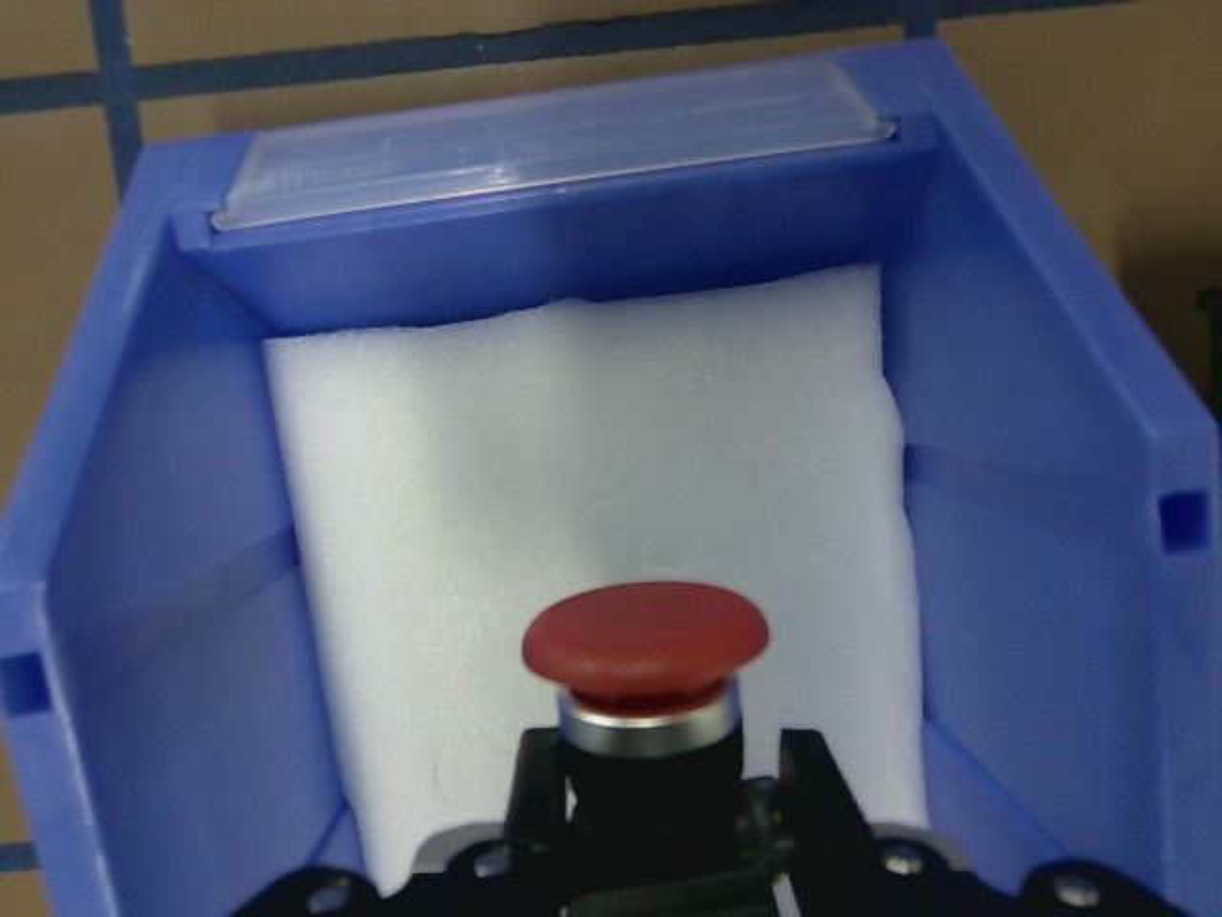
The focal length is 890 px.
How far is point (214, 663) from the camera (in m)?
0.20
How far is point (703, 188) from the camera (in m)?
0.21
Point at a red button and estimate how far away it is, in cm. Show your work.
Pixel: (634, 648)
Edge pixels: (524, 656), (766, 642)
Size in the image = √((766 - 524)² + (656 - 642)²) = 242 px
Physical size ≈ 4.1 cm
Depth = focal length · physical size / size in the image = 890 · 4.1 / 242 = 15.1 cm
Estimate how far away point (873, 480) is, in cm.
25.1
